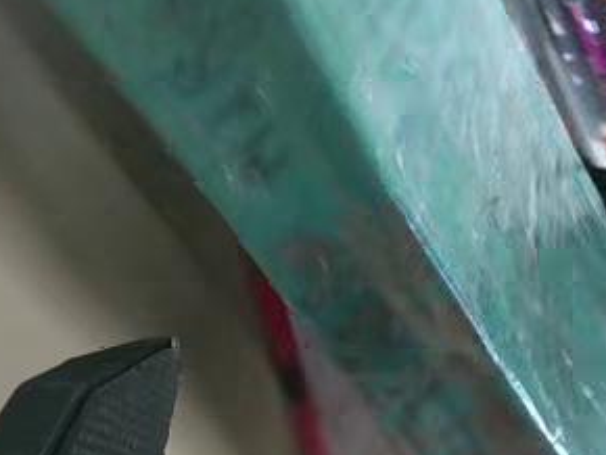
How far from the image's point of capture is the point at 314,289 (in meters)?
0.136

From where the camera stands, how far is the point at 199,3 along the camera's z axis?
0.116 meters

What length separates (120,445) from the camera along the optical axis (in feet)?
0.273

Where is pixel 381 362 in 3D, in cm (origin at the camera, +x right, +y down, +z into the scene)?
(1.4, 2.4, 14.2)

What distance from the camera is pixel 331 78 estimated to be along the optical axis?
0.388 ft

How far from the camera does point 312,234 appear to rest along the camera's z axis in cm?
13.0

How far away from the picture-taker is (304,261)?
0.133m

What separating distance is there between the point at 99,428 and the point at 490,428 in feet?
0.290

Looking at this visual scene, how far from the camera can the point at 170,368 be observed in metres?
0.101

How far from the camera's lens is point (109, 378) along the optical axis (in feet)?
0.274

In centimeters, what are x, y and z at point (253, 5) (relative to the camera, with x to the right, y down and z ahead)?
(-0.6, -3.0, 11.5)

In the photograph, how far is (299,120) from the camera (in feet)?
0.398

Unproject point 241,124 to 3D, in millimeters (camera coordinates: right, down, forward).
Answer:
(-9, -15, 123)
